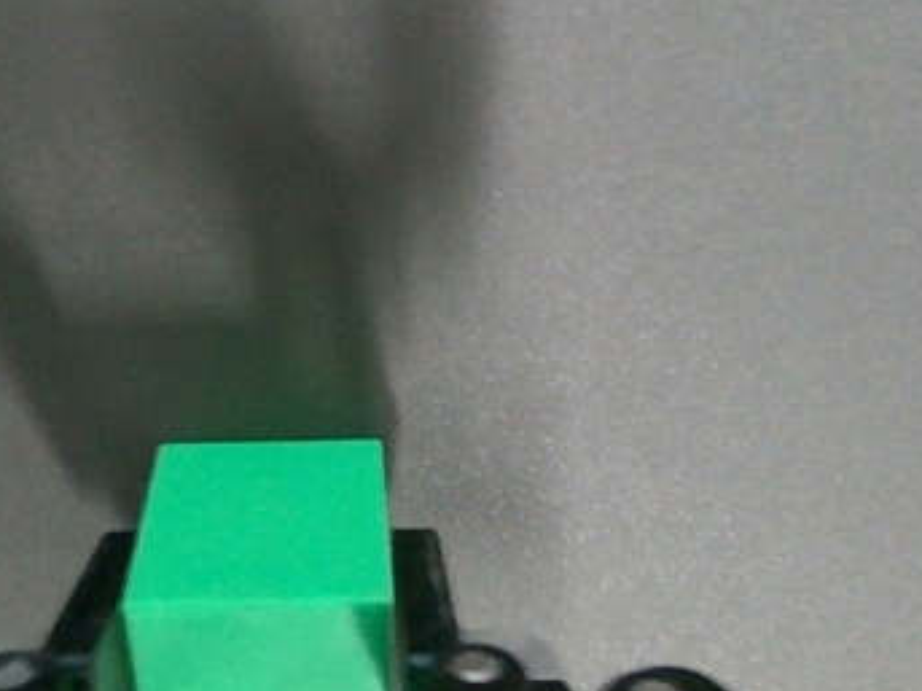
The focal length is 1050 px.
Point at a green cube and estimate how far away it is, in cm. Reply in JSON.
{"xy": [256, 595], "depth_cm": 13.1}
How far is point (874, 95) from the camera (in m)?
0.138
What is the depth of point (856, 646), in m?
0.181
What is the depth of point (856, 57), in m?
0.135
